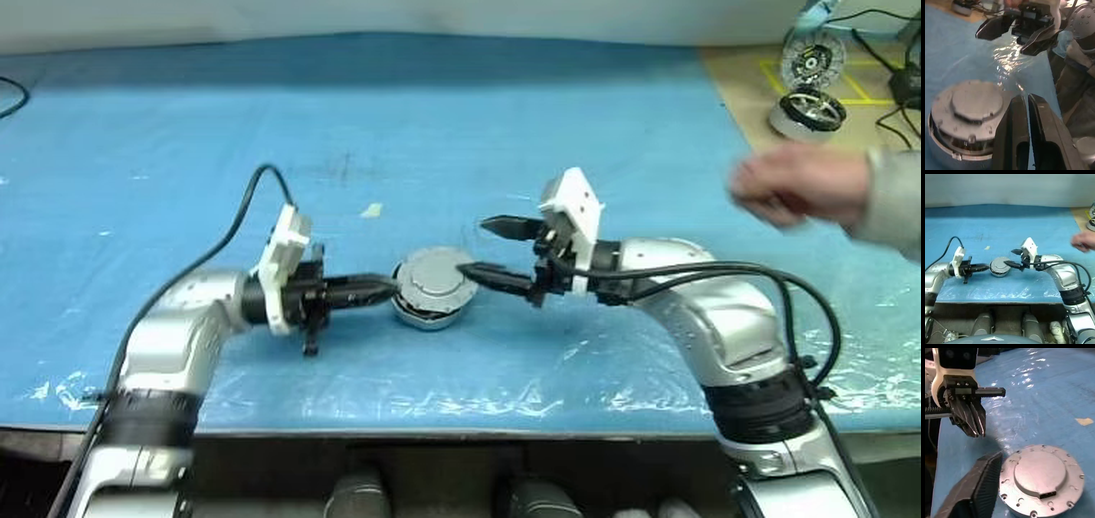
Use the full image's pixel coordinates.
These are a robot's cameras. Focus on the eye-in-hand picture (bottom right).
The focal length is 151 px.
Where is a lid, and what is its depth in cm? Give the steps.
Pixel: (1040, 471)
Opposite edges: (1002, 500), (1077, 463)
Size in pixels = √((1077 - 1002)² + (500 - 463)²) = 84 px
Real size ≈ 9.1 cm
Depth = focal length · real size / size in pixels = 151 · 9.1 / 84 = 16.4 cm
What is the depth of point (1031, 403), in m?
0.358
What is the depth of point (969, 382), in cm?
18.9
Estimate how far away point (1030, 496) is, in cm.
14.8
